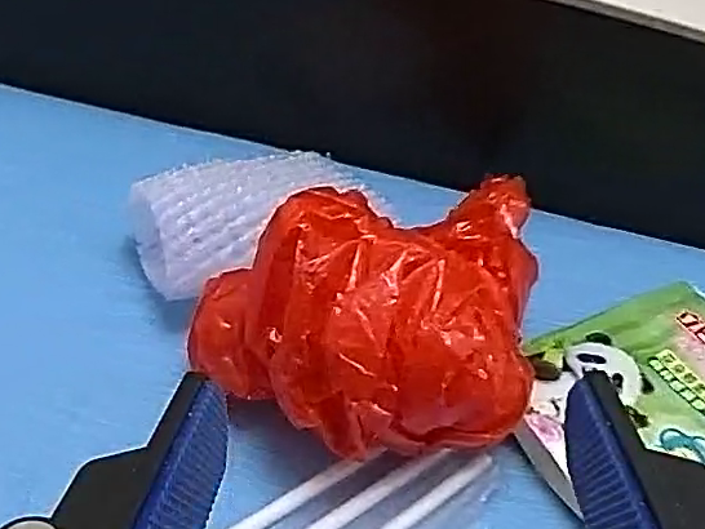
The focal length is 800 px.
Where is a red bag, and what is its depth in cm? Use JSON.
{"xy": [381, 334], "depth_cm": 19.3}
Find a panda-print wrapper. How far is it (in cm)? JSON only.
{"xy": [696, 369], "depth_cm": 27.2}
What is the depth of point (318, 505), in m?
0.206
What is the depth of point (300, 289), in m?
0.200
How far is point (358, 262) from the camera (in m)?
0.202
